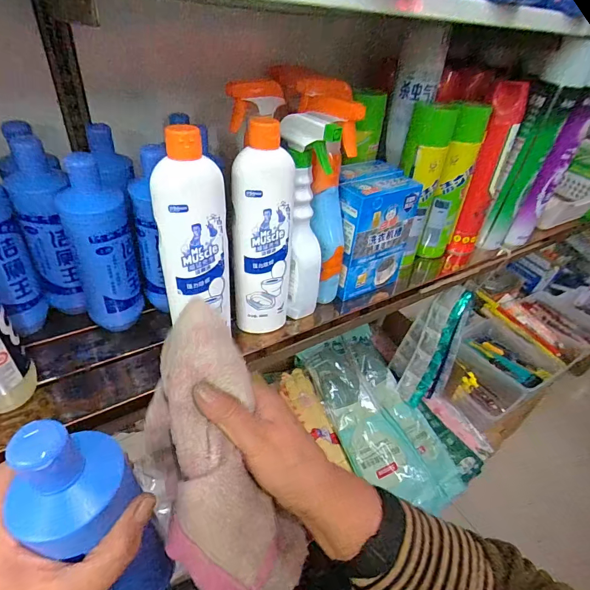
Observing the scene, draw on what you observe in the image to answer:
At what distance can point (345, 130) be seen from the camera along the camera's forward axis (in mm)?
417

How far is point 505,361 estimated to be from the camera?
3.778 feet

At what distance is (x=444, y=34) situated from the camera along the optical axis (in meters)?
0.514

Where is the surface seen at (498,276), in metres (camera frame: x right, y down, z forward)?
(0.708, -0.066, 1.324)

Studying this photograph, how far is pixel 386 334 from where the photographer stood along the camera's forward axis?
1.164 metres

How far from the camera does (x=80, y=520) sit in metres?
0.215

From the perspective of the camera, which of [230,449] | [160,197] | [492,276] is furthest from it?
[492,276]

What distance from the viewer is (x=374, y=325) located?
1203 millimetres

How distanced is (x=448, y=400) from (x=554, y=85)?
0.762 meters

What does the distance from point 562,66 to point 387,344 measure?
30.56 inches

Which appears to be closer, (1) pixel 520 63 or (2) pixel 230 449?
(2) pixel 230 449

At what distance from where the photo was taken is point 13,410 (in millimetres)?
380

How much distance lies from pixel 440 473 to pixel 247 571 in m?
0.737

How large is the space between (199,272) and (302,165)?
16.8cm

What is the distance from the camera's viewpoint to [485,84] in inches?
23.16

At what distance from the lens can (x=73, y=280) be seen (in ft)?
1.490

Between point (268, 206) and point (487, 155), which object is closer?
point (268, 206)

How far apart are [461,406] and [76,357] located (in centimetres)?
95.2

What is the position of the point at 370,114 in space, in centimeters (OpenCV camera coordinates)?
(10.8, -25.7, 54.3)

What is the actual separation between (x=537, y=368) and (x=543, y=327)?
0.668ft

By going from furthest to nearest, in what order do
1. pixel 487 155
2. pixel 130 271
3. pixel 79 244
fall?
pixel 487 155 > pixel 130 271 > pixel 79 244

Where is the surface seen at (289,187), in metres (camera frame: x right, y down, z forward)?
(-0.006, -0.115, 0.407)
